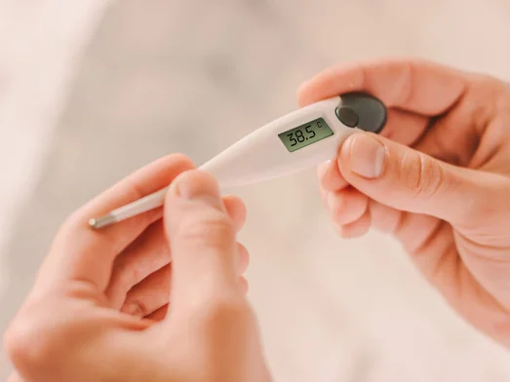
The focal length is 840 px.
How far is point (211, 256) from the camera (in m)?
0.257
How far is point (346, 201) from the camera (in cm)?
35.6
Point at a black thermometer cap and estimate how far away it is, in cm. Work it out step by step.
Pixel: (362, 112)
Edges: (340, 104), (385, 120)
Span in the image = sqrt((385 - 340)^2 + (120 - 104)^2) = 48 px
True span ≈ 1.9 cm
Depth = focal length * true span / span in the image = 840 * 1.9 / 48 = 33.2 cm
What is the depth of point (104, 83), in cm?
43.8
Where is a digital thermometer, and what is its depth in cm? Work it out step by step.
Pixel: (280, 148)
Edges: (90, 224), (382, 104)
Span in the image = sqrt((382 - 90)^2 + (224 - 104)^2) = 316 px
True span ≈ 12.0 cm
Depth = focal length * true span / span in the image = 840 * 12.0 / 316 = 31.9 cm
